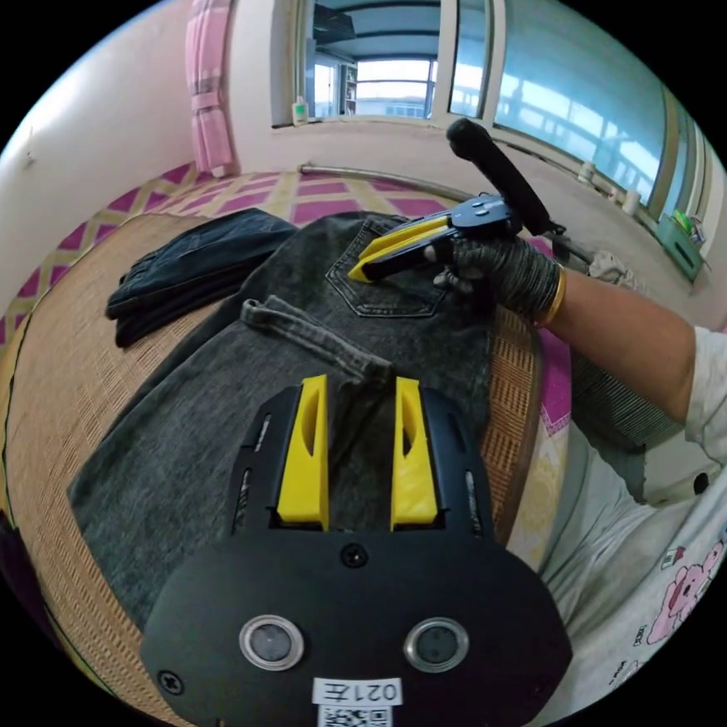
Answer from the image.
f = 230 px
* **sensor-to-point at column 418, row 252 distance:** 20.4 centimeters
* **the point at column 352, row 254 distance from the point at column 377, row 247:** 4.6 centimeters
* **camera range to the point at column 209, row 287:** 25.6 centimeters
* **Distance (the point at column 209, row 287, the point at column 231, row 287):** 3.0 centimeters
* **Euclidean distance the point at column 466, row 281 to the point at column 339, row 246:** 16.2 centimeters
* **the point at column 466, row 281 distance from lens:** 21.4 centimeters
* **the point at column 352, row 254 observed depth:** 27.6 centimeters
